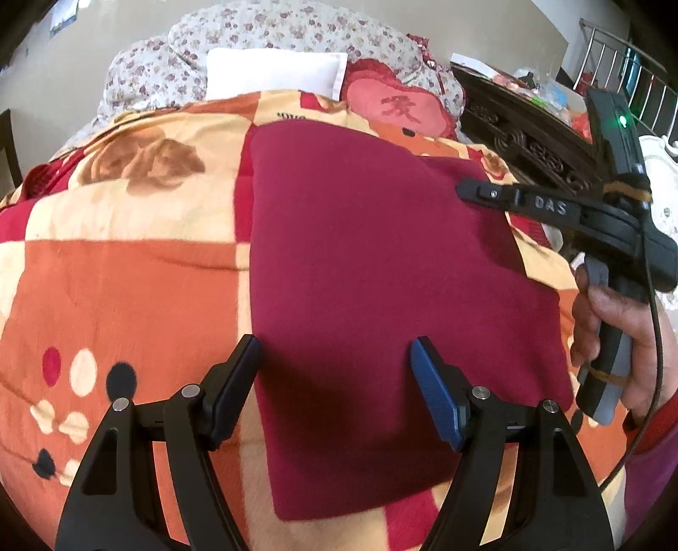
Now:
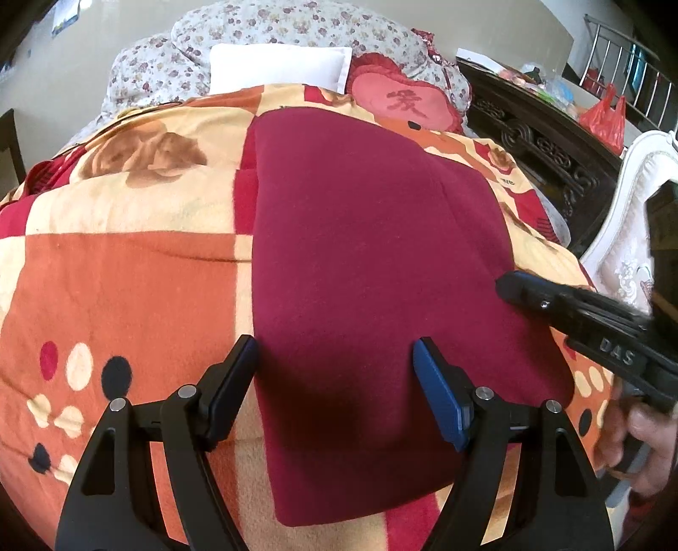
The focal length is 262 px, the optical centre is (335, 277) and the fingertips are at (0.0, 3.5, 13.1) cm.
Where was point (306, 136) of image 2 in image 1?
[304, 147]
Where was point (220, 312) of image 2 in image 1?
[222, 318]
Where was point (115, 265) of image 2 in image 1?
[117, 272]
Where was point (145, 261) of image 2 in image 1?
[148, 268]
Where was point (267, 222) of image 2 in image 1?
[265, 228]
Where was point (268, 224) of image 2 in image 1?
[266, 231]
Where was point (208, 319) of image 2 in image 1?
[211, 324]
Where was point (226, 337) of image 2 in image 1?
[228, 341]
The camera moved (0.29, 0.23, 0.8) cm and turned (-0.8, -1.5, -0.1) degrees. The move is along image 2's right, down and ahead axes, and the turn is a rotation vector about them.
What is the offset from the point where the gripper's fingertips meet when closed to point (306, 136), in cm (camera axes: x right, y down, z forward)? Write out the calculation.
In image 1: (304, 147)
Lens distortion: too large to triangulate
Estimated depth ≈ 15.0 cm
Right of the camera ≈ -1.9 cm
Down from the camera ≈ -9.0 cm
Offset = (right, down, depth) - fingertips = (-1.9, -9.0, 15.0) - (0.0, 3.5, 13.1) = (-1.9, -12.5, 1.9) cm
If I closed now, would that point be between the fingertips? no
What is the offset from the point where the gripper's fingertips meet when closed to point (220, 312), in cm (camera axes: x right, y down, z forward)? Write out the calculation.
In image 1: (222, 318)
Lens distortion: small
Corrected for the turn = (222, 318) rotated by (0.8, 1.5, 0.1) degrees = (230, 314)
Parallax in x = 230 - 220 = 10 px
Pixels from centre = 230 - 335 = -105 px
Depth = (focal length · move right - pixels from centre · move ahead) / parallax = (262 · 0.29 - (-105) · 0.8) / 10 = (75.98 - (-84)) / 10 = 159.98 / 10 = 16.0 cm
Right of the camera ≈ -7.6 cm
Down from the camera ≈ 2.3 cm
Offset = (right, down, depth) - fingertips = (-7.6, 2.3, 16.0) - (0.0, 3.5, 13.1) = (-7.6, -1.2, 2.9) cm
If I closed now, would that point be between the fingertips? no
